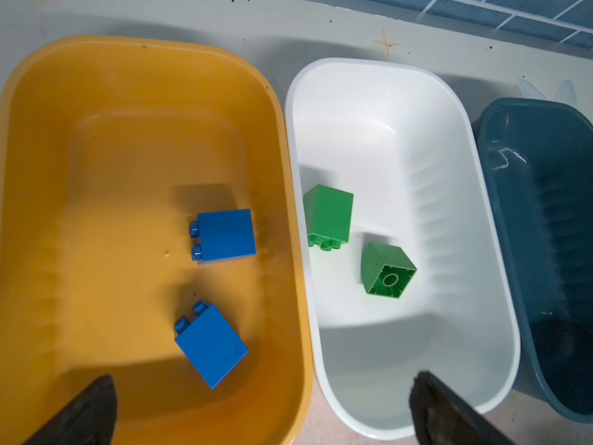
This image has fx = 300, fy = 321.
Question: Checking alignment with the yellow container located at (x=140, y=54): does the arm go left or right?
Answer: Left.

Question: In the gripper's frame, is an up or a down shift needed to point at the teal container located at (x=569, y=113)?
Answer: Up.

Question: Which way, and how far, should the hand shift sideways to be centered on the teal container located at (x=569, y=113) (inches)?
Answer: Right 11.5 in.

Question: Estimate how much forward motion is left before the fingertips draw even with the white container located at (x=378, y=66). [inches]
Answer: About 7.8 in.

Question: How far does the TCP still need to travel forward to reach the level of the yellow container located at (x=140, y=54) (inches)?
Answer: About 6.3 in.

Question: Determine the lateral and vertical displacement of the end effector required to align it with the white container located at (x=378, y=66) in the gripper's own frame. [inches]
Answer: Right 3.7 in, then up 3.0 in.

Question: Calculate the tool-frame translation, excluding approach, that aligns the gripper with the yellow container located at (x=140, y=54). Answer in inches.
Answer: Left 3.0 in, then up 3.3 in.

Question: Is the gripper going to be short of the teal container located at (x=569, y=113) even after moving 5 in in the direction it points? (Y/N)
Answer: Y.

